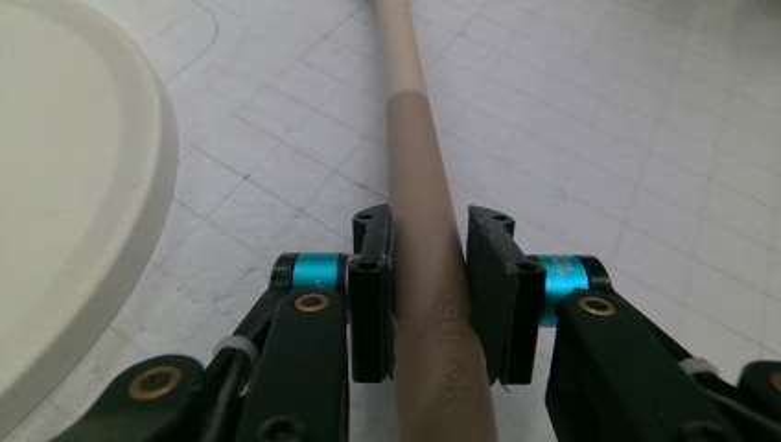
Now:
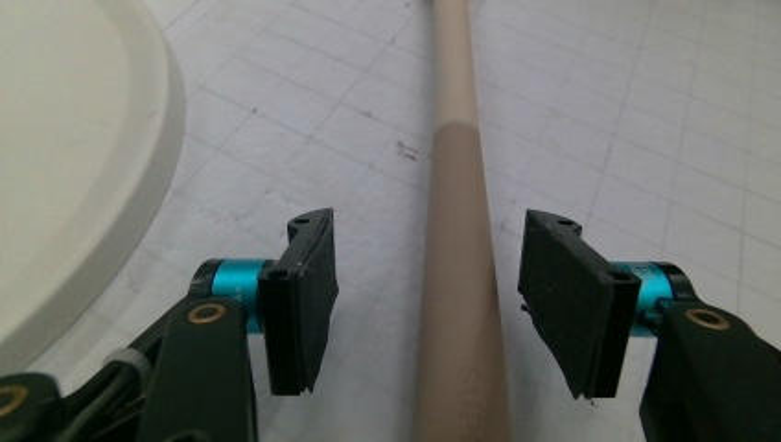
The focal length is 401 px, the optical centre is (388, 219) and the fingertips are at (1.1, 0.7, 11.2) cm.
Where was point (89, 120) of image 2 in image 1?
[73, 185]
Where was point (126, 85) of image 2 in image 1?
[115, 147]
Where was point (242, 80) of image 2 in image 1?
[238, 141]
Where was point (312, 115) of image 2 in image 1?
[306, 184]
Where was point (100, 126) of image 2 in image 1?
[84, 194]
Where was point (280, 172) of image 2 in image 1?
[266, 248]
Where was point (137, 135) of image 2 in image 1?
[119, 205]
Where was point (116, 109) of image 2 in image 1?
[102, 174]
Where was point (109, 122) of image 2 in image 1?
[93, 188]
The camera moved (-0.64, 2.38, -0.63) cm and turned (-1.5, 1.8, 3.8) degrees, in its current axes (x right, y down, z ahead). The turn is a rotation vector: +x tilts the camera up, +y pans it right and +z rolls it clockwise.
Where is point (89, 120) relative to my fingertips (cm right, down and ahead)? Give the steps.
In image 1: (73, 185)
Lens distortion: small
With the camera's turn undone = (73, 185) rotated by (1.5, -1.8, -3.8) degrees = (49, 195)
Shift in y = 195 - 120 = 75 px
Pixels from centre = 195 - 219 = -24 px
Depth = (focal length · move down - pixels from centre · move ahead) / shift = (401 · 2.38 - (-24) · (-0.63)) / 75 = (954.38 - 15.12) / 75 = 939.26 / 75 = 12.5 cm
Right of the camera ≈ -9.5 cm
Down from the camera ≈ -3.1 cm
Offset = (right, down, depth) - fingertips = (-9.5, -3.1, 12.5) - (1.1, 0.7, 11.2) = (-10.6, -3.8, 1.3) cm
Between the fingers? no
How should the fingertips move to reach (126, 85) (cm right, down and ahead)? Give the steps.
In image 1: (115, 147)
Lens distortion: small
With the camera's turn undone = (115, 147) rotated by (1.5, -1.8, -3.8) degrees = (90, 154)
Shift in y = 154 - 85 = 69 px
Pixels from centre = 154 - 219 = -65 px
Depth = (focal length · move down - pixels from centre · move ahead) / shift = (401 · 2.38 - (-65) · (-0.63)) / 69 = (954.38 - 40.95) / 69 = 913.43 / 69 = 13.2 cm
Right of the camera ≈ -8.8 cm
Down from the camera ≈ -4.5 cm
Offset = (right, down, depth) - fingertips = (-8.8, -4.5, 13.2) - (1.1, 0.7, 11.2) = (-9.9, -5.2, 2.0) cm
Between the fingers? no
